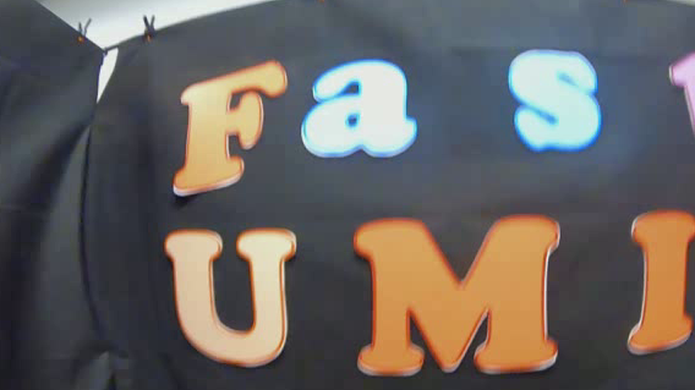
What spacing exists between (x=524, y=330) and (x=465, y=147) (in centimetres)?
37.6

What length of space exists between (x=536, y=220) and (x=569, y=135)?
0.20m

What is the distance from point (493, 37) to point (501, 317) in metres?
0.63

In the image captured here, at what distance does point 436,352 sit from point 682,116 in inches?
29.40

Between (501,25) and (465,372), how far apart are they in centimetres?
78.4

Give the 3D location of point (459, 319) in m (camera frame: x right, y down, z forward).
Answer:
(0.178, 0.230, 0.578)

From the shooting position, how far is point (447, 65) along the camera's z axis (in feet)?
2.33

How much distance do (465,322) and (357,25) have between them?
715 millimetres

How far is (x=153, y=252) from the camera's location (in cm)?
75.2

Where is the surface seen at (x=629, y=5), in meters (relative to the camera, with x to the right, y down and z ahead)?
(0.675, -0.565, 0.669)

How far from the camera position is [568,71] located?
0.66m

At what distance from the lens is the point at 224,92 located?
2.639 feet

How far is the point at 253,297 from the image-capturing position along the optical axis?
67.5 centimetres

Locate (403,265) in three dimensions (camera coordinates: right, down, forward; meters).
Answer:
(0.090, 0.132, 0.619)

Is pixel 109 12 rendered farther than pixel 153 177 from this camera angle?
Yes

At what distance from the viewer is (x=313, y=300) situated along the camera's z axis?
649 mm

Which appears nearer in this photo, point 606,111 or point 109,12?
point 606,111

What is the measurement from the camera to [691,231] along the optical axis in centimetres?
51.4

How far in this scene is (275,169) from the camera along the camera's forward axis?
2.383ft

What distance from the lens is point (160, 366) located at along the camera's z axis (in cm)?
71.0

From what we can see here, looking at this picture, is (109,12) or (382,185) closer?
(382,185)
